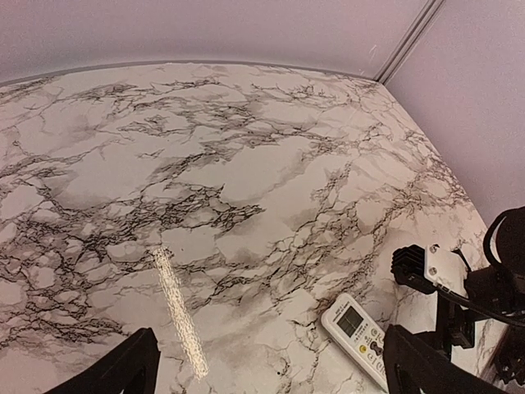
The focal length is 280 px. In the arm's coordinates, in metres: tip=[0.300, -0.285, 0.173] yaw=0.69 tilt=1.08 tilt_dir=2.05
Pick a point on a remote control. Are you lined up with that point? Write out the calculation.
Remote control: pixel (353, 328)
Where the gripper would land if lowered straight down: (204, 361)
Offset right in the picture: about 0.147 m
Offset up in the picture: about 0.033 m
Picture right, in the arm's axes = (cos(yaw), sin(yaw)) = (cos(0.69), sin(0.69)) = (0.771, 0.637)
Picture up, in the arm's axes = (-sin(yaw), cos(yaw)) = (-0.637, 0.771)
Move = offset right * picture right + offset up * picture up = 0.147 * (0.771, 0.637) + 0.033 * (-0.637, 0.771) = (0.092, 0.119) m
New position = tip + move = (0.300, -0.285) + (0.092, 0.119) = (0.392, -0.166) m
Distance to move = sqrt(0.092^2 + 0.119^2) = 0.150 m
Lined up (within 0.02 m)? 0.150 >= 0.02, so no
